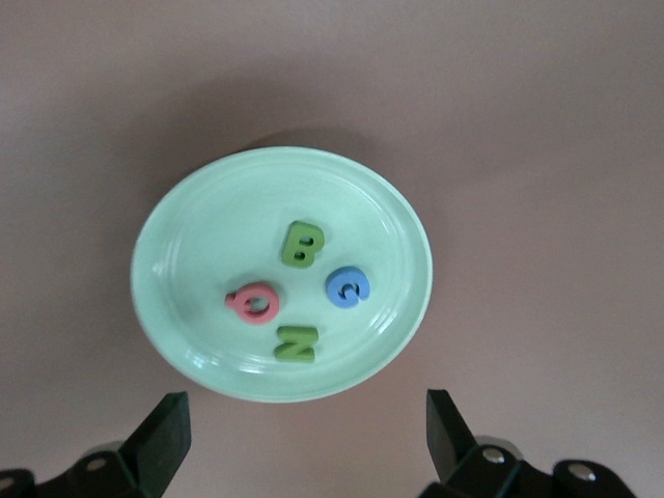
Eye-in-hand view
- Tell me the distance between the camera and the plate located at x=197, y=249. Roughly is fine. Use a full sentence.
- The plate located at x=197, y=249 appears at a camera distance of 27 cm.
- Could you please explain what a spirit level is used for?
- A spirit level is used to check whether a surface is perfectly horizontal or vertical.
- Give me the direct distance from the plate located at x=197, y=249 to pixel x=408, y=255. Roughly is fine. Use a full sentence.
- The distance separating the plate located at x=197, y=249 and pixel x=408, y=255 is roughly 14 cm.
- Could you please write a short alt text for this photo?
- Colourful letter shapes lie on a pale green plate, with two dark gripper fingers at the bottom edge.
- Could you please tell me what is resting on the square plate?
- The plate is actually round; it holds colourful letter shapes.
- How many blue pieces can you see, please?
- Just one.
